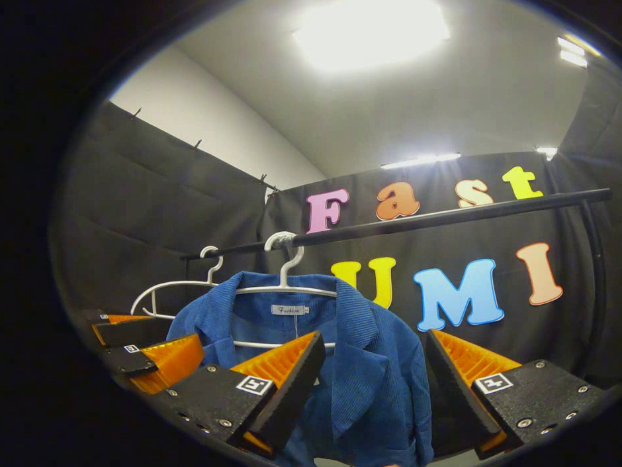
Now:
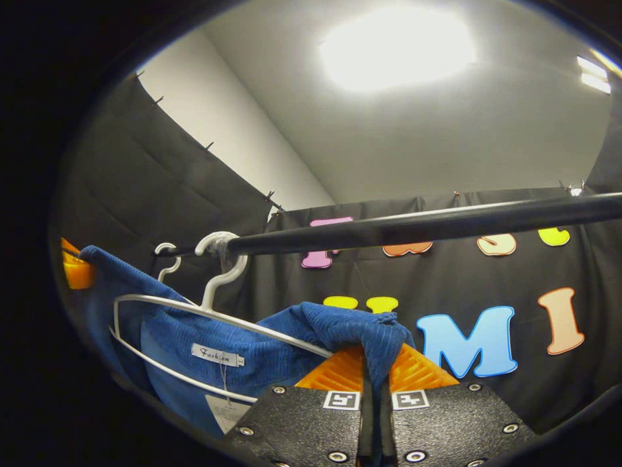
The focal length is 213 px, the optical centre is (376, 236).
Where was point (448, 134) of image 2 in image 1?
[427, 101]
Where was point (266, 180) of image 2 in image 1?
[255, 163]
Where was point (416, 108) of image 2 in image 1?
[393, 79]
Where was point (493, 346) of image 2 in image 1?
[481, 296]
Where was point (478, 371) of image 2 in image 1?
[470, 319]
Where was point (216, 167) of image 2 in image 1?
[208, 163]
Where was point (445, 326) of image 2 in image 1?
[438, 279]
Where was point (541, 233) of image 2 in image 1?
[516, 192]
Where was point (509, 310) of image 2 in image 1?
[491, 262]
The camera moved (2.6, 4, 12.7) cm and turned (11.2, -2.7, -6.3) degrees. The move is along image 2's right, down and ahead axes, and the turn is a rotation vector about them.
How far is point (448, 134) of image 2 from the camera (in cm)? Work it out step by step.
Same point in image 1: (427, 101)
Lens distortion: too large to triangulate
Depth ≈ 185.7 cm
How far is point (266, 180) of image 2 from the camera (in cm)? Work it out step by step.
Same point in image 1: (255, 163)
Lens distortion: too large to triangulate
Depth ≈ 188.4 cm
